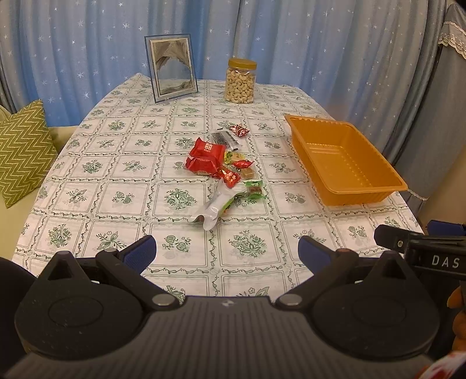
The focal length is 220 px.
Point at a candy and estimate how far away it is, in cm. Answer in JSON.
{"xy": [243, 163], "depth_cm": 41.2}
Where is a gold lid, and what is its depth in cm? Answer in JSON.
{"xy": [233, 62], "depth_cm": 60.7}
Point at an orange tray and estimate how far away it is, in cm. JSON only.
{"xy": [348, 171], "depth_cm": 45.9}
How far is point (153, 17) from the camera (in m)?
0.681
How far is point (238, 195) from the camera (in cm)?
35.5
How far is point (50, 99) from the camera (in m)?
0.824
